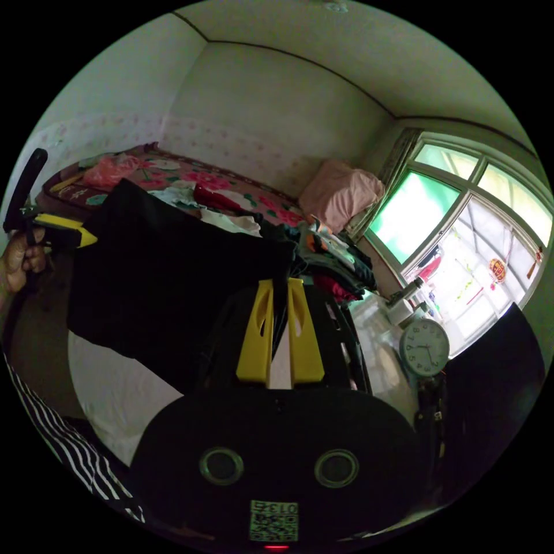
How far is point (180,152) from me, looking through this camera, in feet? 7.3 feet
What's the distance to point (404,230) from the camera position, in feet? 7.1 feet
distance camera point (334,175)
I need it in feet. 8.0 feet
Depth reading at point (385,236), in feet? 8.0 feet
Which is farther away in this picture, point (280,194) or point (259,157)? point (280,194)
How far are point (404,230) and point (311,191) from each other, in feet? 6.1 feet
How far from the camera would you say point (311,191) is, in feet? 9.5 feet
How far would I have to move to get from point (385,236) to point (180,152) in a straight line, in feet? 13.8 feet
